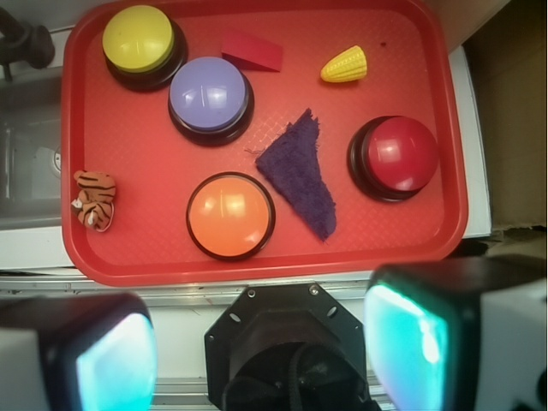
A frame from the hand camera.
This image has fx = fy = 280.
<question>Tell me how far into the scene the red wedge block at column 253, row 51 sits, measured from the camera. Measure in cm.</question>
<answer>Approximately 29.3 cm.</answer>
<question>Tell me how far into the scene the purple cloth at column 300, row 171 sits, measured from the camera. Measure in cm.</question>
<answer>Approximately 28.2 cm.</answer>
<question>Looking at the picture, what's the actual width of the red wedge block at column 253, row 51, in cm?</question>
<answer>Approximately 3.7 cm.</answer>
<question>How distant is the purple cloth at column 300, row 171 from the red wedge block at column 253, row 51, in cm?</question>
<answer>Approximately 13.8 cm.</answer>
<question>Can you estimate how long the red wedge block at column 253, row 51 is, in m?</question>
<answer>Approximately 0.064 m.</answer>
